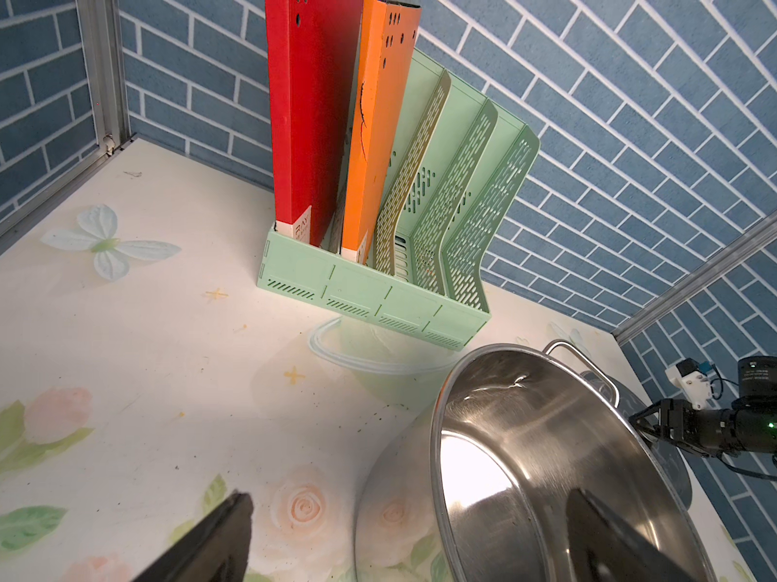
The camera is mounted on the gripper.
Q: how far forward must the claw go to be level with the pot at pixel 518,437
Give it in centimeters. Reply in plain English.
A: The fingertips would come level with the pot at pixel 518,437 after a forward move of 23.5 cm.
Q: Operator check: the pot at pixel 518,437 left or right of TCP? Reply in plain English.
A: Aligning the TCP with the pot at pixel 518,437 requires a shift to the right.
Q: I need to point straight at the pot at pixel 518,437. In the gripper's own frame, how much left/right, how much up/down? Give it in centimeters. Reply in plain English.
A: To center the pot at pixel 518,437 on the tool axis, the gripper moves 13.6 cm to the right and 22.8 cm down.
